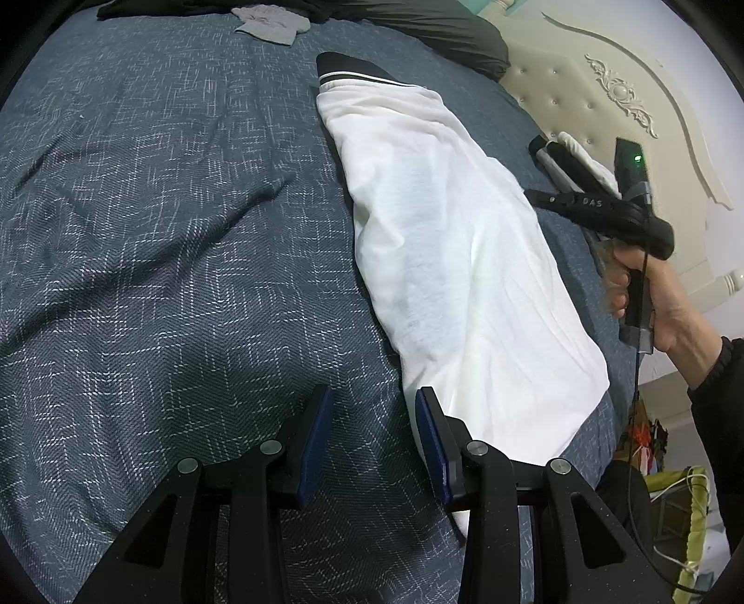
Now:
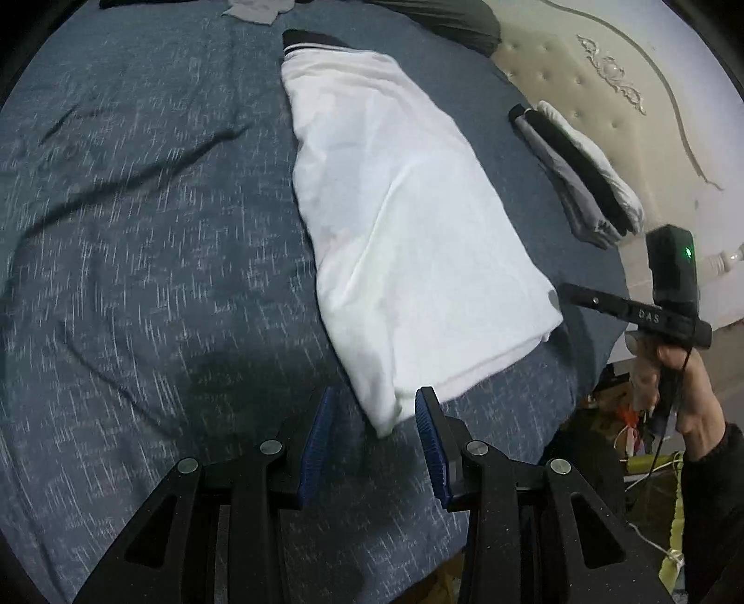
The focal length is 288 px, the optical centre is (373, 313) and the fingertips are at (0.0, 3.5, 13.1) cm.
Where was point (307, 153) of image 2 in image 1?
[374, 227]
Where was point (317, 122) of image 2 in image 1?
[379, 181]
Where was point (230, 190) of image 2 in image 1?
[280, 280]
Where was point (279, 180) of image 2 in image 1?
[338, 262]
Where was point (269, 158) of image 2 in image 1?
[322, 228]
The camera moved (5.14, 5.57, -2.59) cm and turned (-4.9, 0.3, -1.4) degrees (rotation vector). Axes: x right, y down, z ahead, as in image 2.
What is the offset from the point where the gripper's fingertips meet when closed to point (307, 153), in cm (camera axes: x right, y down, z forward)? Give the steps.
Match in image 1: (374, 227)
Lens distortion: too large to triangulate
Estimated depth ~ 19.0 cm
Right of the camera ~ -5.0 cm
Down from the camera ~ -12.2 cm
Offset = (right, down, depth) - fingertips = (-5.0, -12.2, 19.0) - (0.0, 3.5, 13.1) = (-5.0, -15.7, 5.9) cm
Would the fingertips close on that exact spot? no
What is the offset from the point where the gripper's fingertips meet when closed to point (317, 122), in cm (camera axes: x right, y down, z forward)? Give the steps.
Match in image 1: (379, 181)
Lens distortion: too large to triangulate
Estimated depth ~ 20.1 cm
Right of the camera ~ -4.8 cm
Down from the camera ~ -16.2 cm
Offset = (right, down, depth) - fingertips = (-4.8, -16.2, 20.1) - (0.0, 3.5, 13.1) = (-4.8, -19.7, 7.0) cm
Would the fingertips close on that exact spot? no
